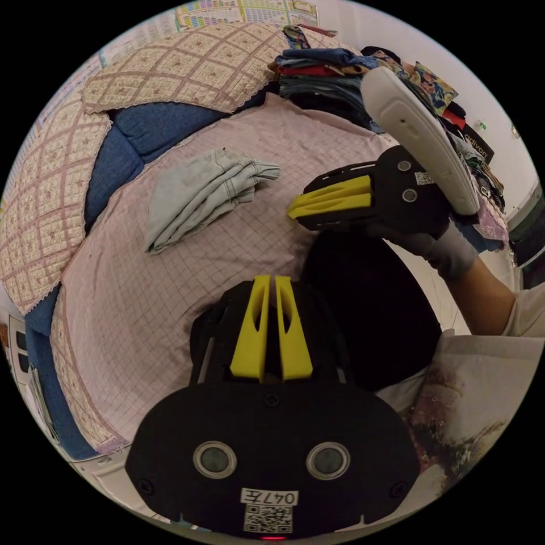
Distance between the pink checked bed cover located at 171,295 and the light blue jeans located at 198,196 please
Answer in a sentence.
A string stretched from the pink checked bed cover located at 171,295 to the light blue jeans located at 198,196 would measure 224 millimetres.
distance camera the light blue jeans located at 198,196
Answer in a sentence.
The z-distance from the camera to the light blue jeans located at 198,196 is 298 millimetres.
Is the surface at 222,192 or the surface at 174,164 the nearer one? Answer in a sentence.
Looking at the surface at 222,192 and the surface at 174,164, what sits nearer the lens is the surface at 222,192.
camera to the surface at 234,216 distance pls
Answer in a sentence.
Along the camera's viewing axis, the surface at 234,216 is 358 millimetres out.
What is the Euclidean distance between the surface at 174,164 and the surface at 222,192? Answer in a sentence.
The Euclidean distance from the surface at 174,164 to the surface at 222,192 measures 434 millimetres.
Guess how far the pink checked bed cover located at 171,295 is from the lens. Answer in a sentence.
In this image, the depth of the pink checked bed cover located at 171,295 is roughly 302 millimetres.
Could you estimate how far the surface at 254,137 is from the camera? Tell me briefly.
The surface at 254,137 is at a depth of 478 millimetres.
